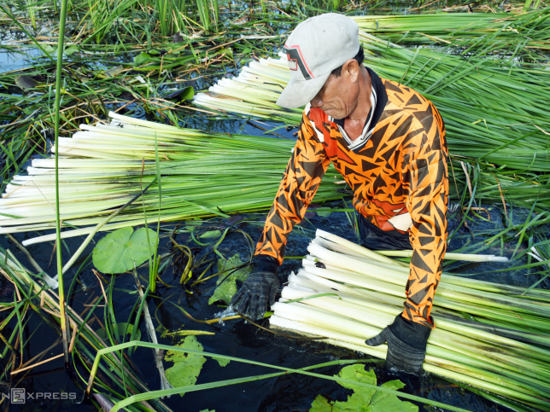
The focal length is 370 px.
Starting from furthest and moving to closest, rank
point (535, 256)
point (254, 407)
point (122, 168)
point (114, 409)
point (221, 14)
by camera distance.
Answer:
point (221, 14) → point (122, 168) → point (535, 256) → point (254, 407) → point (114, 409)

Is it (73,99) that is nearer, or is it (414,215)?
(414,215)

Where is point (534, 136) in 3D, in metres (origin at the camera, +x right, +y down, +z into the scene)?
(1.97, -0.53, 2.86)

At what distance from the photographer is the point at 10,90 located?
4.09 m

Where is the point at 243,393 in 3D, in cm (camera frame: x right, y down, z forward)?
(-14, 86, 170)

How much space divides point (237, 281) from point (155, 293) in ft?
1.58

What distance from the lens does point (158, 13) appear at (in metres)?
5.08

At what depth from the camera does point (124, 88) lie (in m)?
3.82

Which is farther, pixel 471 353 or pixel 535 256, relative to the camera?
pixel 535 256

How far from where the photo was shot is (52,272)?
2238 millimetres

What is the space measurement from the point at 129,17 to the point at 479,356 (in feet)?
20.2

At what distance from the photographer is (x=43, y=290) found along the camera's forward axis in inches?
76.7

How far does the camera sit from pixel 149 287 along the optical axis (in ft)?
6.59

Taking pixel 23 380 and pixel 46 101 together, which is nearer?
pixel 23 380

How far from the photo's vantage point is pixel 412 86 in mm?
3418

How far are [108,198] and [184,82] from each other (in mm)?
2366

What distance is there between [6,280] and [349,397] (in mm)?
1990

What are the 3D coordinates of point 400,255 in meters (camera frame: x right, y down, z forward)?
(0.73, 0.29, 2.17)

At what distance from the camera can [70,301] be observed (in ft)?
6.76

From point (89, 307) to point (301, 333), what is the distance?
116 cm

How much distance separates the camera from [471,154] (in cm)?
281

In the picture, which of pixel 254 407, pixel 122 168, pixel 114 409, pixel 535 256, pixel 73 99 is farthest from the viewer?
pixel 73 99

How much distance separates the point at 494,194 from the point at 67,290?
2888 millimetres
